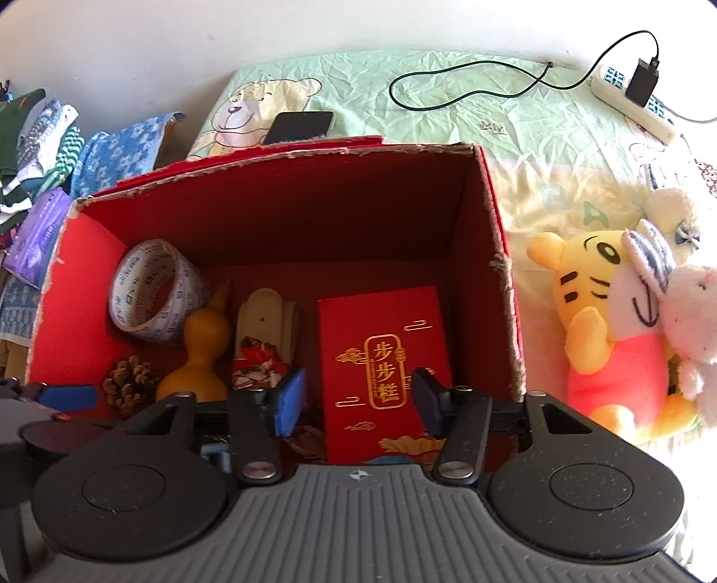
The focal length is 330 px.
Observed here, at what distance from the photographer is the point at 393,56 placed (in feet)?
1.31

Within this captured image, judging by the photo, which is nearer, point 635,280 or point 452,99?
point 635,280

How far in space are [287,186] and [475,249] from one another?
0.11 m

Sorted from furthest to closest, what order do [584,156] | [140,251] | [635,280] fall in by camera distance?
[584,156] > [140,251] > [635,280]

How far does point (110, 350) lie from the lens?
214 millimetres

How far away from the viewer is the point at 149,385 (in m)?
0.21

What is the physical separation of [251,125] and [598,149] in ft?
1.43

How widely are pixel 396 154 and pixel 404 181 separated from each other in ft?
0.07

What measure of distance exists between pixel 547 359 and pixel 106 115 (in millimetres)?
825

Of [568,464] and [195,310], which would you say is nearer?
[568,464]

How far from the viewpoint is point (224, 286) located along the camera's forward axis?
10.27 inches

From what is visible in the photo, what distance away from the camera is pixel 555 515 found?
0.131ft

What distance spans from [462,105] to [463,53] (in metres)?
0.14

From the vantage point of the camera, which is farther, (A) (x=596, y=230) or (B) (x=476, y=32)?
(B) (x=476, y=32)

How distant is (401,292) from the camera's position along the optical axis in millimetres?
215

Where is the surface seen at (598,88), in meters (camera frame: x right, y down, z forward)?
(0.354, -0.303, 0.339)

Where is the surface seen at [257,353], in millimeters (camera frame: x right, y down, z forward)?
(-70, 42, 212)

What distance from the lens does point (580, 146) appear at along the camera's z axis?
31.4 cm

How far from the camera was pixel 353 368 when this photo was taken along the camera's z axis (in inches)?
7.86

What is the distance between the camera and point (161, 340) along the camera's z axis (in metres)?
0.23

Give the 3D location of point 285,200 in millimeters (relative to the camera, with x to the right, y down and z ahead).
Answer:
(-48, -55, 199)

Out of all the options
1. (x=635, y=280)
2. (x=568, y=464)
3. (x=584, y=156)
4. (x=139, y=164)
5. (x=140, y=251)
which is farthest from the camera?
(x=139, y=164)

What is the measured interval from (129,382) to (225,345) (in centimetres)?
8.9
